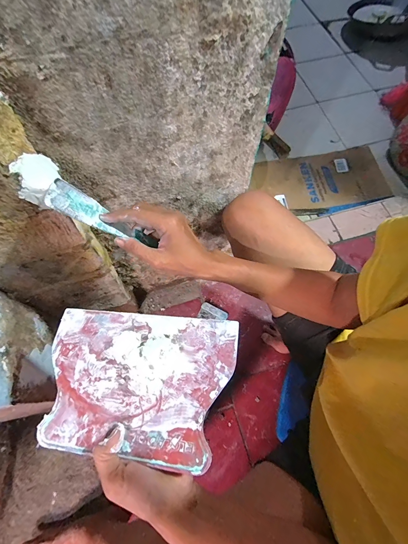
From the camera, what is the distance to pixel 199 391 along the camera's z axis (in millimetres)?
273

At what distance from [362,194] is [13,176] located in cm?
115.7

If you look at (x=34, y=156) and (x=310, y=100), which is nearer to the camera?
(x=34, y=156)

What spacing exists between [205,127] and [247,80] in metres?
0.070

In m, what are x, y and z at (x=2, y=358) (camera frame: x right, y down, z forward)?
(-0.312, 0.134, 0.424)

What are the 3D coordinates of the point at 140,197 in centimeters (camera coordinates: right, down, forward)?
(-10.0, -11.7, 43.0)

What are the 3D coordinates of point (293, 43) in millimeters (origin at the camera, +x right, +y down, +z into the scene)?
(456, -1168, 1400)

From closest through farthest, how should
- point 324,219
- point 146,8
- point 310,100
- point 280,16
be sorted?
point 146,8 < point 280,16 < point 324,219 < point 310,100

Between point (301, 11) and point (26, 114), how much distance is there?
1.659 metres

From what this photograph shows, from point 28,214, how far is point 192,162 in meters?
0.226

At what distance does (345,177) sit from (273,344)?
78.1 cm

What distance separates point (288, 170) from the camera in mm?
1123

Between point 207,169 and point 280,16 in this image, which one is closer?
point 280,16

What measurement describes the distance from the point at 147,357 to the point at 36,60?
288 mm

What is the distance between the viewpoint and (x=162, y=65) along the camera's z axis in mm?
272

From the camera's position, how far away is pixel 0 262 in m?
0.383

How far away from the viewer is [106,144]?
33.2 centimetres

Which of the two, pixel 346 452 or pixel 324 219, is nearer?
pixel 346 452

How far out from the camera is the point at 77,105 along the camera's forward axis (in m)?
0.282

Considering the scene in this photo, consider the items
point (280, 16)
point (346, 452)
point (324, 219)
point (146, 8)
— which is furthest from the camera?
point (324, 219)

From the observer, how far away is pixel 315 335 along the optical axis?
0.488m

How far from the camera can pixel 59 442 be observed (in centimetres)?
27.4

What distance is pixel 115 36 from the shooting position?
0.241 m
